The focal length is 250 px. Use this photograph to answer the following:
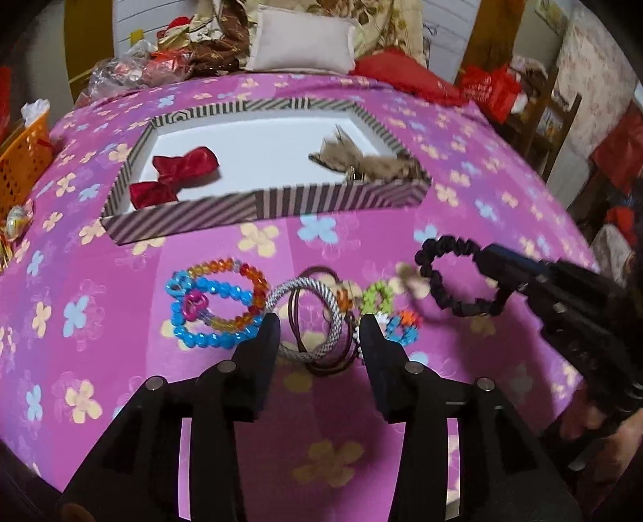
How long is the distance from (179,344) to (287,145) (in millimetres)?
260

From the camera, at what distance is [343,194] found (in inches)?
8.44

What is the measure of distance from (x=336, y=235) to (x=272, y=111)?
251 mm

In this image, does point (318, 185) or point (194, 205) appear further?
point (318, 185)

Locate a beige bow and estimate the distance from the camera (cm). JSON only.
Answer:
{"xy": [362, 161], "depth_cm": 23.5}

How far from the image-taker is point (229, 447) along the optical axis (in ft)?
0.151

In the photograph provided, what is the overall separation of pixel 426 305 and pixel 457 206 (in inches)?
6.57

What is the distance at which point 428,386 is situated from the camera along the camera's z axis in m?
0.066

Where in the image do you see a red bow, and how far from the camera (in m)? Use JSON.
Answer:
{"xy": [181, 173], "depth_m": 0.213}

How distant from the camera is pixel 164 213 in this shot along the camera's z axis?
0.561ft

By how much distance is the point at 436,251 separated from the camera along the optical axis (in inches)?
6.22

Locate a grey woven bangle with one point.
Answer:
(310, 317)

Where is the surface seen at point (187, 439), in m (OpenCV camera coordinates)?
(-0.082, 0.111, 0.110)

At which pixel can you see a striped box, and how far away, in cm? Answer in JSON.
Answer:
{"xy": [257, 203], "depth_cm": 19.6}

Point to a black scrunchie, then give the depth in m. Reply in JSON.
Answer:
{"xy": [454, 277], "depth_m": 0.210}

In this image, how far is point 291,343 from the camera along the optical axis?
159 mm

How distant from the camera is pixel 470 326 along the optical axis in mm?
182

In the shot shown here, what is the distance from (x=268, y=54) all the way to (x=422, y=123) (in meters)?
0.629

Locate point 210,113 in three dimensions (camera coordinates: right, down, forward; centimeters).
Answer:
(-16.0, -22.3, 29.6)

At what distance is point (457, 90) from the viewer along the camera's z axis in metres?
0.618

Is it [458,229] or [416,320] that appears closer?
[416,320]

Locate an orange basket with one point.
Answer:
(20,161)

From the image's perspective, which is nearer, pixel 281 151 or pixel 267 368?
pixel 267 368
